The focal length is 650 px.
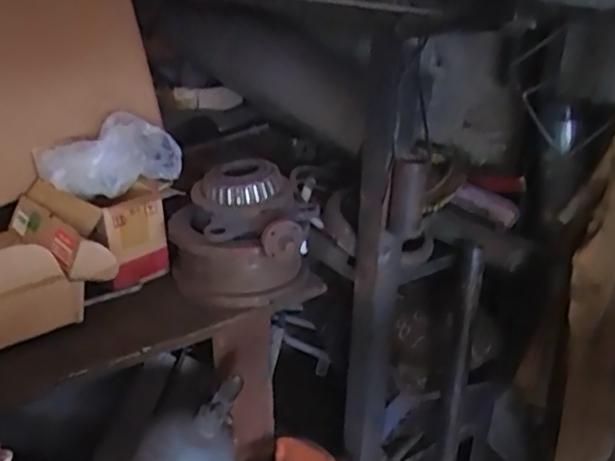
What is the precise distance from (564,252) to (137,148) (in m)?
0.683

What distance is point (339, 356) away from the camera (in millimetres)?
1398

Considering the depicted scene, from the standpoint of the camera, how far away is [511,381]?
3.843 feet

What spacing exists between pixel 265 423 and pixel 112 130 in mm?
575

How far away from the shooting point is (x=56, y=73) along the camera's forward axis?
102.3 cm

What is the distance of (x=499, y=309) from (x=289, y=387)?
1.626 ft

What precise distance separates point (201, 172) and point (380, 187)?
570mm

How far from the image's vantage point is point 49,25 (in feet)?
3.300

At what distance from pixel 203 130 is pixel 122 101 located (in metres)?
0.426

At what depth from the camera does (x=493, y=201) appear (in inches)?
46.87

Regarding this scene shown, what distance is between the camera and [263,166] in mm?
1015

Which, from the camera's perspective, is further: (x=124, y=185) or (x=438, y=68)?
(x=438, y=68)

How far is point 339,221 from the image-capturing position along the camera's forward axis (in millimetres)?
1038

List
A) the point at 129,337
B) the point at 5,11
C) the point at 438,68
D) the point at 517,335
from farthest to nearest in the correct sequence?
the point at 438,68 → the point at 517,335 → the point at 5,11 → the point at 129,337

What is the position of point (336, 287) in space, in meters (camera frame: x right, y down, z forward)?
(0.060, 0.120, 1.354)

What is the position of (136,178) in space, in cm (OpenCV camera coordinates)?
(-27.6, -8.4, 105.0)

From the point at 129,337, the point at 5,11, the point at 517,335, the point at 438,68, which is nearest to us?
the point at 129,337

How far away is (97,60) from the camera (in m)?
1.024

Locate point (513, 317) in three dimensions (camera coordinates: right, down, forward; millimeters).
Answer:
(356, 150, 1124)

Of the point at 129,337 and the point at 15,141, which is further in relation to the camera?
the point at 15,141

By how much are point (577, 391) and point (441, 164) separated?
463mm

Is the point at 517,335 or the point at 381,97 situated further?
the point at 517,335

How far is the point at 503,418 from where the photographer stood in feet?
4.561
